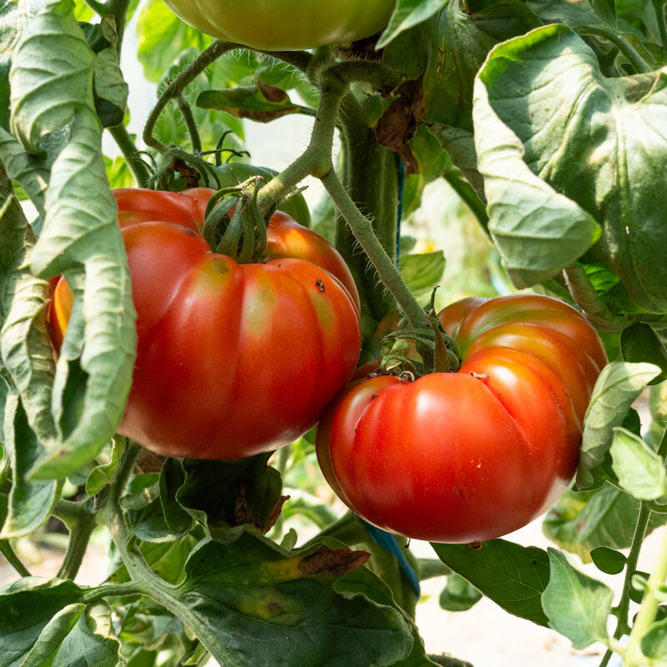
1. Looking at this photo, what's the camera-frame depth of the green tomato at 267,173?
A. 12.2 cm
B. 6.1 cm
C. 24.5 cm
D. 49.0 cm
D
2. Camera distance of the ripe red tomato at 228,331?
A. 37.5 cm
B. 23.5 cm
A
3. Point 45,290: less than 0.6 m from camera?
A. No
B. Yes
B
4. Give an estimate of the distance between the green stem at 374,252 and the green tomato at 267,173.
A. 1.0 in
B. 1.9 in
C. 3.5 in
C
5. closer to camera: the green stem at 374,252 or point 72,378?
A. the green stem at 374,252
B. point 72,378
B
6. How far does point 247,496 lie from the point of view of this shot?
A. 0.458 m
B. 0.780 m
A
